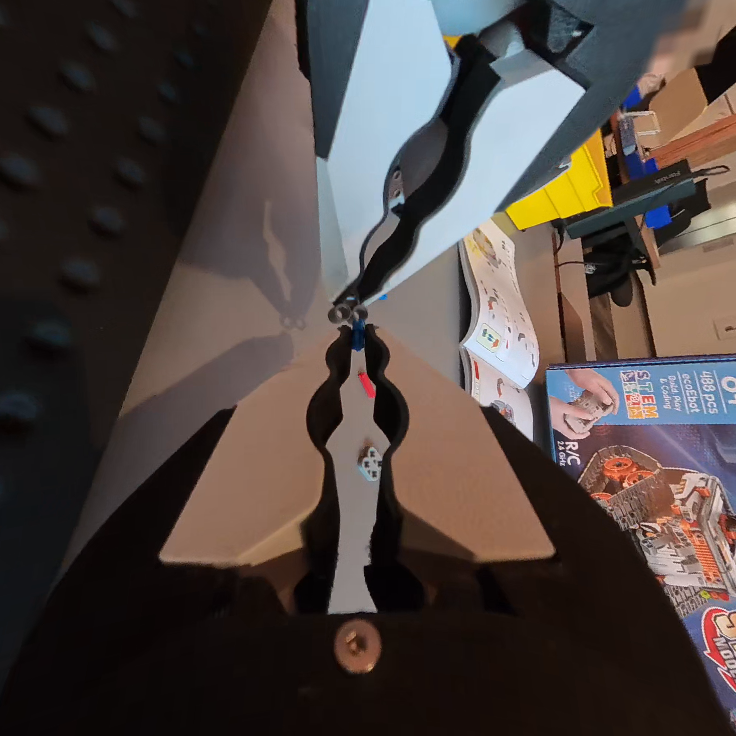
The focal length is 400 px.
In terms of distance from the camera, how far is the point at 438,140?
146 millimetres

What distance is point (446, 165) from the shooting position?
0.132 meters

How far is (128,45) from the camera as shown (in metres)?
0.147

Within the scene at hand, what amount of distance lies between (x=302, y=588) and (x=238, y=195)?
0.187m

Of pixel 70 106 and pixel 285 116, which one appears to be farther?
pixel 285 116

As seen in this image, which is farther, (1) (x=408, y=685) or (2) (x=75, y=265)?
(2) (x=75, y=265)

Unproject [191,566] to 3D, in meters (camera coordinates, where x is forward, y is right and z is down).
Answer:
(0.063, -0.028, 0.031)

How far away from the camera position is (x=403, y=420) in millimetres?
93

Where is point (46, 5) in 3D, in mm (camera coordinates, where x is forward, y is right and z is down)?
(129, -104, -117)

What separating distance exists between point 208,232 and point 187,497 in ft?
0.467

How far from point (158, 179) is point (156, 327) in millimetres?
54

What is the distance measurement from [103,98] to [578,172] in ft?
1.434

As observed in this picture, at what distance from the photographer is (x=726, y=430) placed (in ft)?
1.161

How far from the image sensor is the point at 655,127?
2.180m

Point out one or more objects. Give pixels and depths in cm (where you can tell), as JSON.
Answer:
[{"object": "short blue pin", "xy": [356, 338]}, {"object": "blue toy box", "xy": [716, 535], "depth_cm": 33.0}]

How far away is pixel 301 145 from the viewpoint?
240 mm

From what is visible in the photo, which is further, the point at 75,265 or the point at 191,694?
the point at 75,265

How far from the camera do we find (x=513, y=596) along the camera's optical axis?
5.9 centimetres
